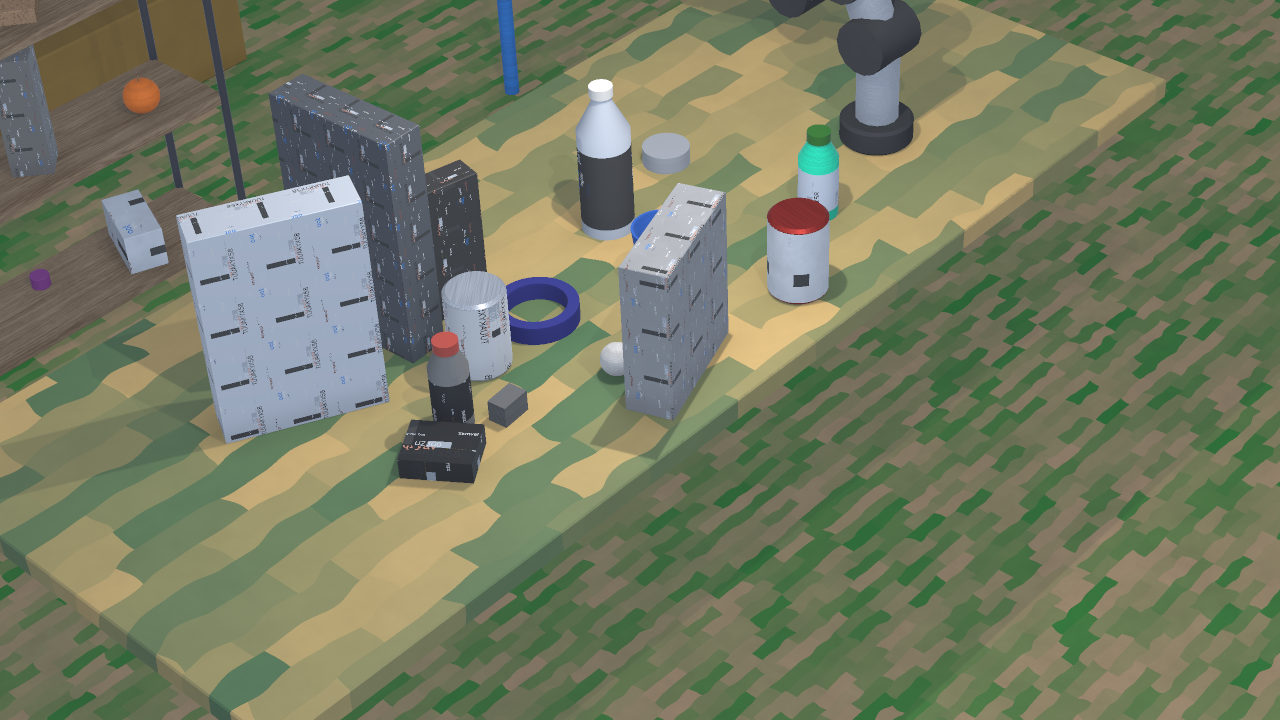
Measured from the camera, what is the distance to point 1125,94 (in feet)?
10.027

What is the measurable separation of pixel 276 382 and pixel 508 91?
1.889m

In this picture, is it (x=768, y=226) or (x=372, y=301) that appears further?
(x=768, y=226)

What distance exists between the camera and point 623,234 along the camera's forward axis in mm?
2839

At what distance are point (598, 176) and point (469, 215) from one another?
0.198m

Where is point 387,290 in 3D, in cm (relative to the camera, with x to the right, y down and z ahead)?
(-29.1, -8.0, 261.2)

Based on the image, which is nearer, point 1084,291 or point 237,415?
point 237,415

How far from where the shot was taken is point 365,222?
2569 millimetres

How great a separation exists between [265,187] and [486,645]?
1.264 m

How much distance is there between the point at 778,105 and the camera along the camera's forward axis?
3069 mm

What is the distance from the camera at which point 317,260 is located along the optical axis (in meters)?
2.453

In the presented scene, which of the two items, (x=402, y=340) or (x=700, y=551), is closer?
(x=402, y=340)

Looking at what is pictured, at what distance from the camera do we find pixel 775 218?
266.9 cm

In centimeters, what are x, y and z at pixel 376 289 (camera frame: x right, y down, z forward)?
(-30.6, -8.2, 262.6)

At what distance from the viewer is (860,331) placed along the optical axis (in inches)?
146.40

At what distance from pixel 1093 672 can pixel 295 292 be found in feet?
4.216

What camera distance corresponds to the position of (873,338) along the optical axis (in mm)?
3703
